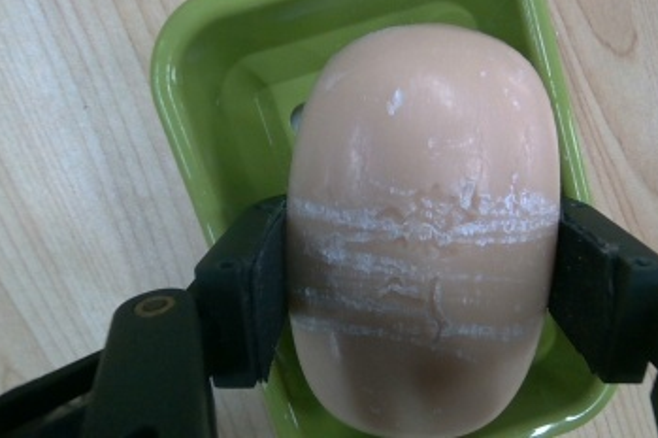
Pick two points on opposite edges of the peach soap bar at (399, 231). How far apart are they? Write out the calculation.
Real size ≈ 5.3 cm
Edge pixels: (289, 231), (557, 231)
Apparent size = 557 − 289 = 268 px
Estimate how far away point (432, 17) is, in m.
0.119
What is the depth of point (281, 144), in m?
0.118
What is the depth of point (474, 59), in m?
0.075
